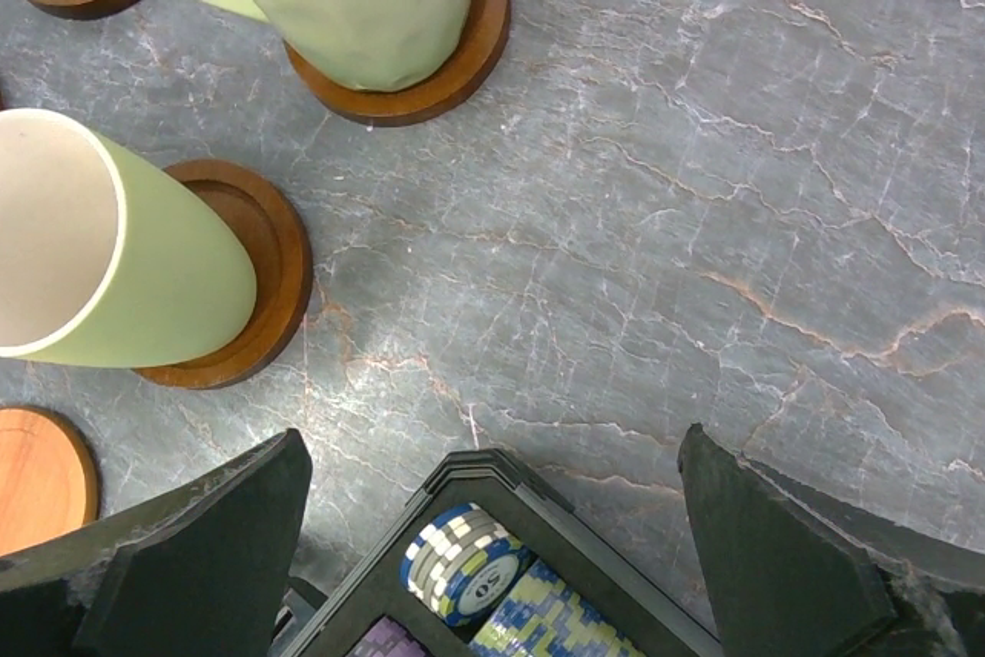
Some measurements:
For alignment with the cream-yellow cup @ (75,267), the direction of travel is left.
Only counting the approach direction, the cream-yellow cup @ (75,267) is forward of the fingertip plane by 12.5 centimetres.
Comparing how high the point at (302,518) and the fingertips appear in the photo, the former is lower.
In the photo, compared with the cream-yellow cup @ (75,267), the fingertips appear lower.
